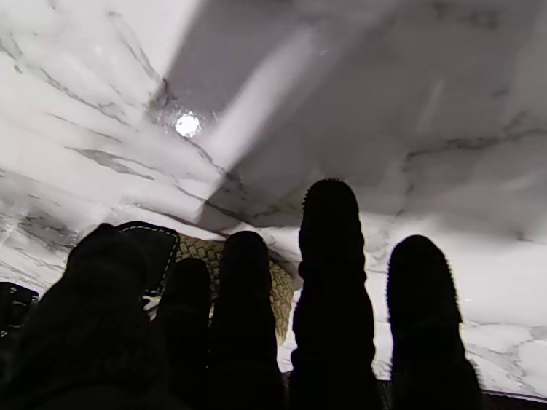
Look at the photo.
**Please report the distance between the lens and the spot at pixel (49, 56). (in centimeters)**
approximately 11.8 centimeters

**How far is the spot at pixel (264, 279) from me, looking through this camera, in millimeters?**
approximately 123 millimeters

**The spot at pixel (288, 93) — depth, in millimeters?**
approximately 104 millimeters

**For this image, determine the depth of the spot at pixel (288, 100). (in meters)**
approximately 0.105 meters

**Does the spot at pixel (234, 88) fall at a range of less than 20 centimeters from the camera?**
yes

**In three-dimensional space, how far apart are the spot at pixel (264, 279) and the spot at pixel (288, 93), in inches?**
approximately 2.2 inches

